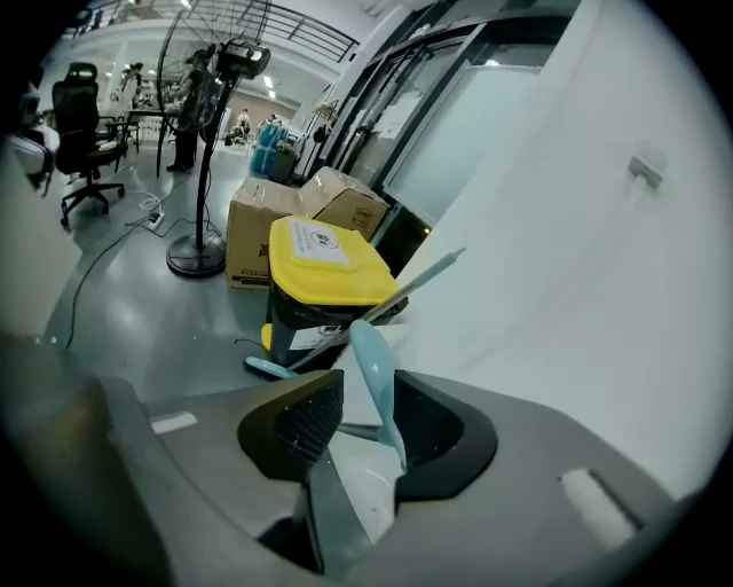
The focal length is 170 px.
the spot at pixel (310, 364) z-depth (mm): 636
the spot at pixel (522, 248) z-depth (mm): 300
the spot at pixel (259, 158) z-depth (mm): 2337
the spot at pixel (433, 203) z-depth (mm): 895
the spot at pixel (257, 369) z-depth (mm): 607
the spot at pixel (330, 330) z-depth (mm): 506
